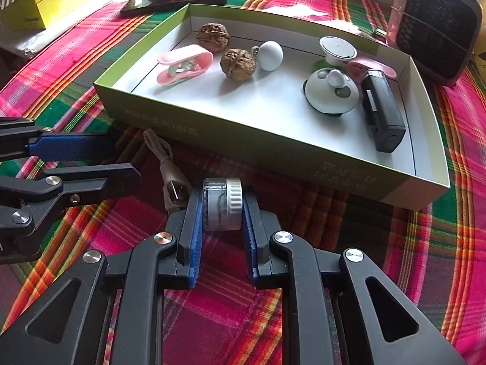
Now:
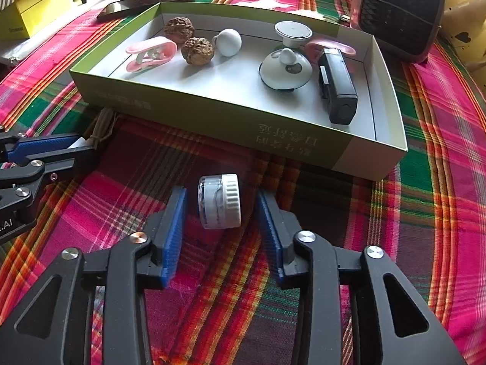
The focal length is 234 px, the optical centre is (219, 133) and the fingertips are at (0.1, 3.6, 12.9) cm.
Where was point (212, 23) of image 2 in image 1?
[247, 30]
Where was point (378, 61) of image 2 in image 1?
[418, 86]
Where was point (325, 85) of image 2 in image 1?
[372, 111]
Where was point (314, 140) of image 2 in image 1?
[373, 178]
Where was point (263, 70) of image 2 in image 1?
[308, 89]
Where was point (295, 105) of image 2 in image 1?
[341, 131]
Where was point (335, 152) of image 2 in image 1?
[387, 187]
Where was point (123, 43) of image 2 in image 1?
[151, 50]
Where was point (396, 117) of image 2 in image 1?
[438, 151]
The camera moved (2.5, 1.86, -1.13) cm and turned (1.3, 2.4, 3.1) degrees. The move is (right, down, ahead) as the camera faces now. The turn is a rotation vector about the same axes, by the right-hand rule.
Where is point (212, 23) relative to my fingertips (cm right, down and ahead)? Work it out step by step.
In image 1: (247, 30)
Lens distortion: too large to triangulate
Estimated depth ≈ 23.8 cm
Right of the camera ≈ -0.8 cm
Down from the camera ≈ -12.2 cm
Offset = (right, down, depth) - fingertips = (-0.8, -12.2, 23.8) - (0.1, 3.6, 12.9) = (-0.9, -15.8, 10.9) cm
Between the fingers? no
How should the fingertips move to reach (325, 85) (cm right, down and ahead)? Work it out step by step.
In image 1: (372, 111)
Lens distortion: too large to triangulate
Estimated depth ≈ 16.0 cm
Right of the camera ≈ 7.9 cm
Down from the camera ≈ -3.6 cm
Offset = (right, down, depth) - fingertips = (7.9, -3.6, 16.0) - (0.1, 3.6, 12.9) = (7.8, -7.2, 3.1) cm
Between the fingers? no
